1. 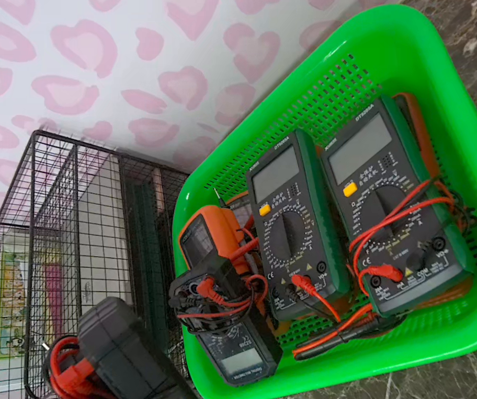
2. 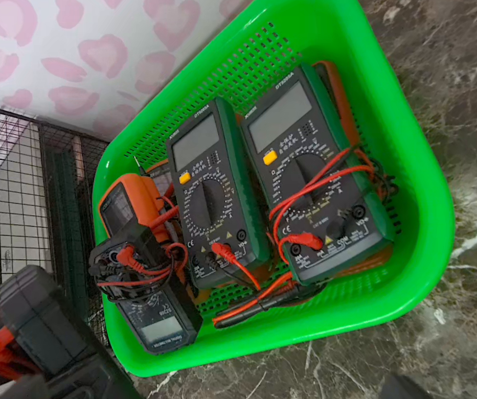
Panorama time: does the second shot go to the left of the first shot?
no
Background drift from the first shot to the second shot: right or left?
left
